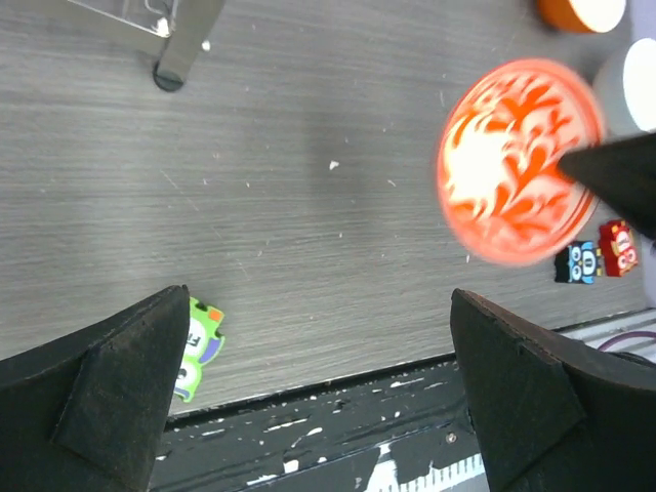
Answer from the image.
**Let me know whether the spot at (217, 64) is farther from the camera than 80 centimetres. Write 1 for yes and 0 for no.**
0

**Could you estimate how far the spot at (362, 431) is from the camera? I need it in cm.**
40.5 centimetres

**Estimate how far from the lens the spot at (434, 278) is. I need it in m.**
0.452 metres

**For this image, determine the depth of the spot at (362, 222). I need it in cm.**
41.1 centimetres

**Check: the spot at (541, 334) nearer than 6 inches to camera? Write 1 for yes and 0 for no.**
1

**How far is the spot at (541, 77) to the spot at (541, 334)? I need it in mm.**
204 millimetres

